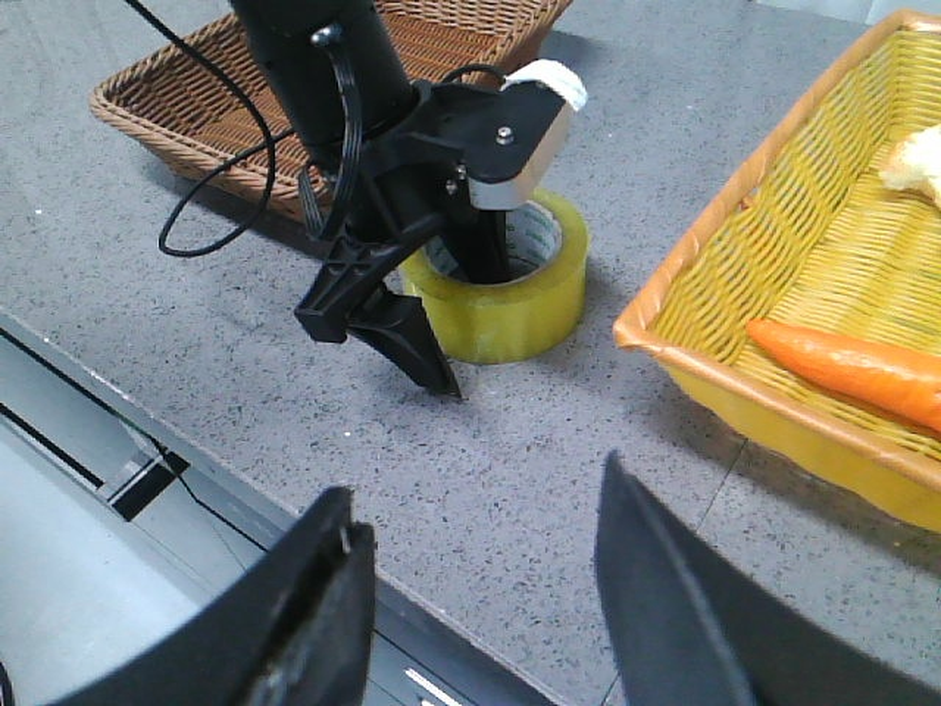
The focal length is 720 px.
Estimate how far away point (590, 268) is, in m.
0.463
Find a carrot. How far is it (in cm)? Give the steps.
Location: (897, 378)
Edge pixels: (838, 391), (858, 339)
Size in the image = √((858 - 838)² + (391 - 339)²) = 56 px
Physical size ≈ 2.7 cm
Depth = focal length · physical size / size in the image = 720 · 2.7 / 56 = 34.7 cm
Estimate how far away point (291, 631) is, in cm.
7.5
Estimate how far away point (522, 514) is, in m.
0.351
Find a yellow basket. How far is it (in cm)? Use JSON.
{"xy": [802, 241], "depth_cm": 43.4}
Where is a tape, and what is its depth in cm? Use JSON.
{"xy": [507, 322], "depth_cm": 39.2}
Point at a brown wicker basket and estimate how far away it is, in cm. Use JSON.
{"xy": [165, 102], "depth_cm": 57.2}
